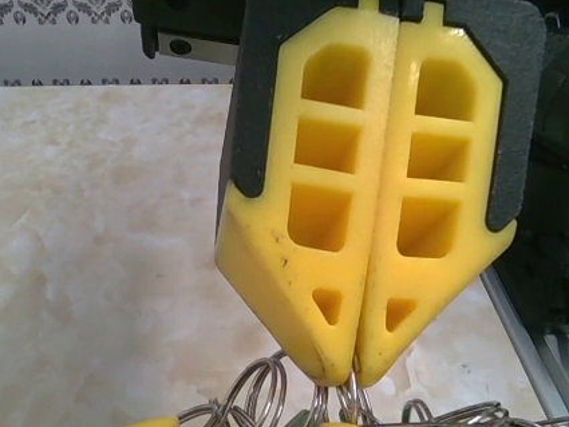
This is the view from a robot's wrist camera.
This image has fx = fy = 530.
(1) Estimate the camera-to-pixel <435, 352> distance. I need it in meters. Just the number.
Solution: 0.300
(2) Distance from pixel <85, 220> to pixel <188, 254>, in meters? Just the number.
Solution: 0.088
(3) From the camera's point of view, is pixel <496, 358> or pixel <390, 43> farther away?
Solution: pixel <496, 358>
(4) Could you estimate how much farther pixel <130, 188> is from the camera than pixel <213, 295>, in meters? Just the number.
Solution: 0.086
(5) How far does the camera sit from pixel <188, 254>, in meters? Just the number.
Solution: 0.354
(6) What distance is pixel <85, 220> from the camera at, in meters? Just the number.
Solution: 0.378
